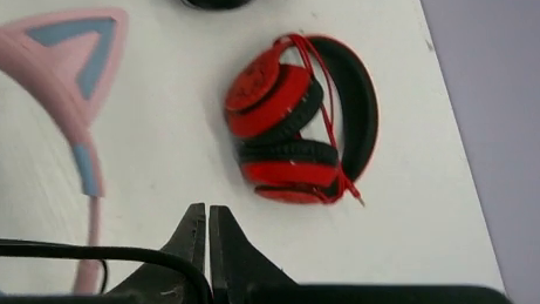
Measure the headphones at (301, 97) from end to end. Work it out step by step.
Physical size ≈ 15.3 cm
Edges: (301, 35), (301, 203)
Size in the image = 203 − 35 = 168 px
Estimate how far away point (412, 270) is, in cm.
56.9
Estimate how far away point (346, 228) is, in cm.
51.5
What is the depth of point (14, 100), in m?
0.35
